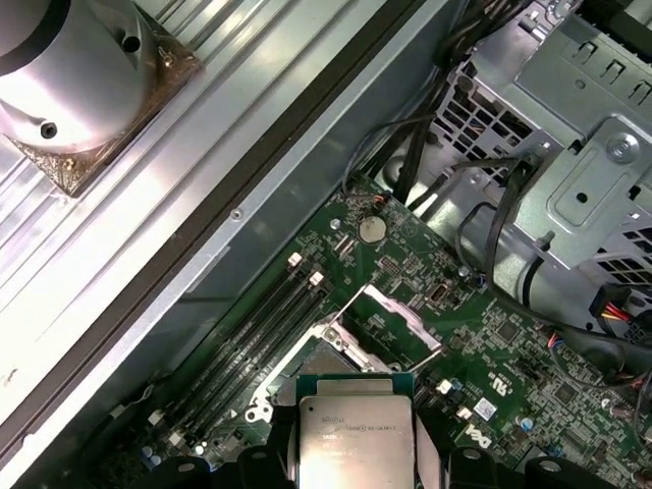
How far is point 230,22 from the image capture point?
351mm

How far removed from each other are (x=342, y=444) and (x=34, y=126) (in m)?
0.328

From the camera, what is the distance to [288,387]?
29.1 cm

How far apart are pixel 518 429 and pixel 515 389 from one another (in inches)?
1.08

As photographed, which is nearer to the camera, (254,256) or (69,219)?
(254,256)

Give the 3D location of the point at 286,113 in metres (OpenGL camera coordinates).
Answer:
(-0.016, 0.054, -0.159)

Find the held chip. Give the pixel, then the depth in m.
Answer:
[356, 439], 0.142 m

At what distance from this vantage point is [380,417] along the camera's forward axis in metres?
0.143

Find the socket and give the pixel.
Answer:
(324,359)

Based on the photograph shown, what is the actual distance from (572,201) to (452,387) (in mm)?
141

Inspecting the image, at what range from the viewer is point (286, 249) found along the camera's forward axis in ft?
0.992

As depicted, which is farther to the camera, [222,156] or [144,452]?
[222,156]

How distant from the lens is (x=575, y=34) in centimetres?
22.8

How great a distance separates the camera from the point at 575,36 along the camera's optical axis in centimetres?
22.8

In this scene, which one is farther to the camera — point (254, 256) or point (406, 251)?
point (406, 251)

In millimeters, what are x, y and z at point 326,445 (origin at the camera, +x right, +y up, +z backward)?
(0, -70, -142)

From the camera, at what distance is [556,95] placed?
22.6cm

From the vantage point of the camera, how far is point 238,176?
0.157 metres

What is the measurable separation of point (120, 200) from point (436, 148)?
268 mm

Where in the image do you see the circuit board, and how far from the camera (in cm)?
(509,357), 29.0 cm
